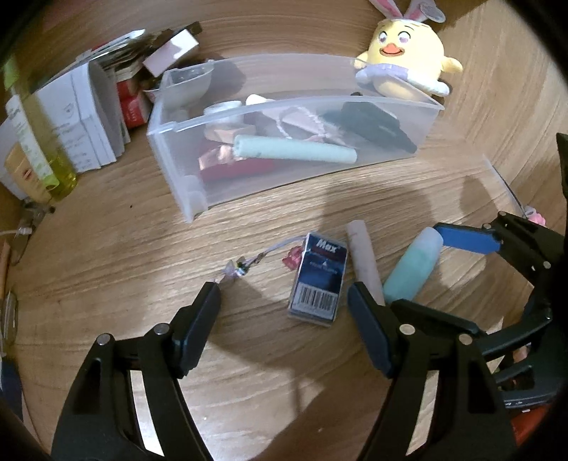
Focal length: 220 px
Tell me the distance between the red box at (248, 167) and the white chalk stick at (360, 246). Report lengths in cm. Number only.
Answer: 9.1
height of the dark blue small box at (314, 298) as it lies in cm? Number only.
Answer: 1.8
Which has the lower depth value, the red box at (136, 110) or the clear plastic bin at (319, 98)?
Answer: clear plastic bin
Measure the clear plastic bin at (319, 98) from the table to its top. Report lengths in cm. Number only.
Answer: 7.7
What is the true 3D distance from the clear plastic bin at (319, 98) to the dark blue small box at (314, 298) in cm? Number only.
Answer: 11.6
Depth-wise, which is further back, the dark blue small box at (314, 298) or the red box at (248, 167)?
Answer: red box
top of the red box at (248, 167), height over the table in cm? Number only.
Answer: 3.9
